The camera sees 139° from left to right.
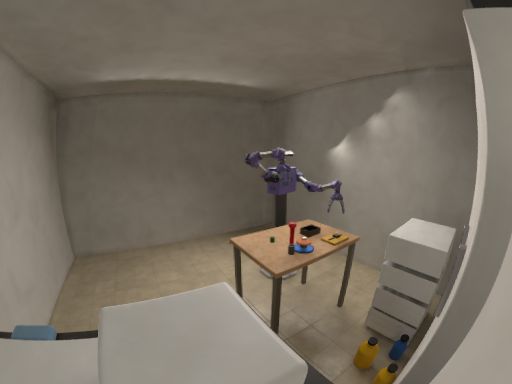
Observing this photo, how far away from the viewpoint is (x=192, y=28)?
4.500 ft

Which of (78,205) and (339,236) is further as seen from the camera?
(78,205)

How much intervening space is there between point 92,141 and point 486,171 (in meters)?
4.035

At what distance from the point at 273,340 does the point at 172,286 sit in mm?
2469

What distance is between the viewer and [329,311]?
1901 mm

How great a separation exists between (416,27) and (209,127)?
3.487 m

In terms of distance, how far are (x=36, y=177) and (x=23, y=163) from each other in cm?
39.1

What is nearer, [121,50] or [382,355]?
[382,355]

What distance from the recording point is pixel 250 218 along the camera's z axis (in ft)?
14.804

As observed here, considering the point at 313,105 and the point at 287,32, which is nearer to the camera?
the point at 287,32

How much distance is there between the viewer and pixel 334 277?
99.75 inches

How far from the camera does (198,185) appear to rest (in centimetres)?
379.2

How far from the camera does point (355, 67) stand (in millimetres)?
2121

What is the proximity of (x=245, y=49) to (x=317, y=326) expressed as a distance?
2.888m

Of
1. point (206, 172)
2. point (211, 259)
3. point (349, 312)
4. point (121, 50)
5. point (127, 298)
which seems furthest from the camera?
point (206, 172)

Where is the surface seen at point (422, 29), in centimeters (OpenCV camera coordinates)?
(136.6, -133.3, 97.4)

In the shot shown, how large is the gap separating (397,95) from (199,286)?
3459mm

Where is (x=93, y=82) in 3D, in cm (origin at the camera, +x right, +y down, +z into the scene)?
(-223.5, -150.6, 202.9)

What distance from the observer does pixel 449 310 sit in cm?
32.1

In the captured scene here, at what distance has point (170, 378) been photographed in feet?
0.742

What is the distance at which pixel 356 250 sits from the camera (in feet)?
9.457

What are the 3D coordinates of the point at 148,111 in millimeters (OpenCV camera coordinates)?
(-1815, -1359, 3082)

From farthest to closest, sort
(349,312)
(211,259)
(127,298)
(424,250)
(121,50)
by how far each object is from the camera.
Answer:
1. (211,259)
2. (127,298)
3. (349,312)
4. (121,50)
5. (424,250)
